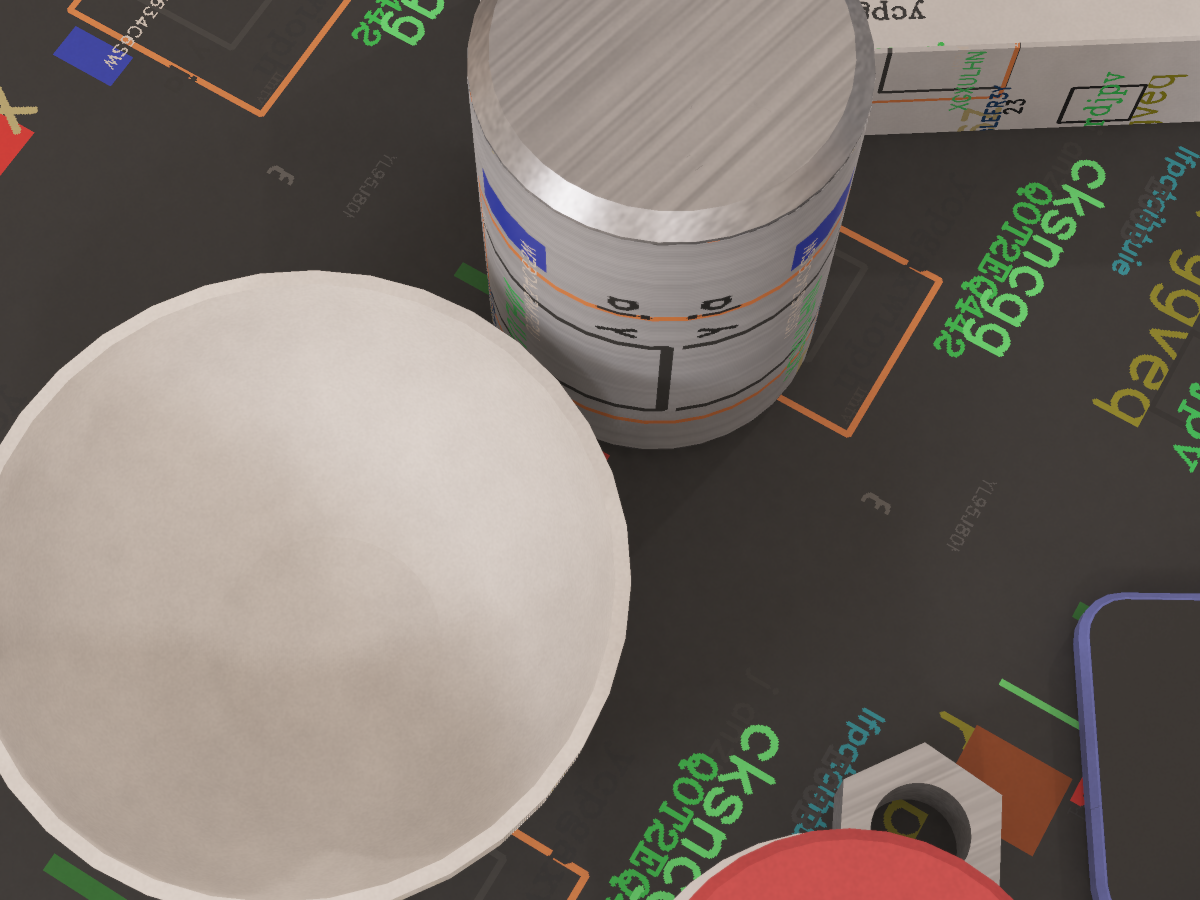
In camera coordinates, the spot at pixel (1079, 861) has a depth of 42 centimetres.
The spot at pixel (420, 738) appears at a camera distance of 43 centimetres.
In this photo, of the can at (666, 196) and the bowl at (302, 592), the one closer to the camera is the can.
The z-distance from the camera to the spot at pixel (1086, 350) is 46 centimetres.
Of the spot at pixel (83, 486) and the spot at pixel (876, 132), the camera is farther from the spot at pixel (876, 132).
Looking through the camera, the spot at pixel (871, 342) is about 46 centimetres away.
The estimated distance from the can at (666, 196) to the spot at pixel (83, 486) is 14 centimetres.
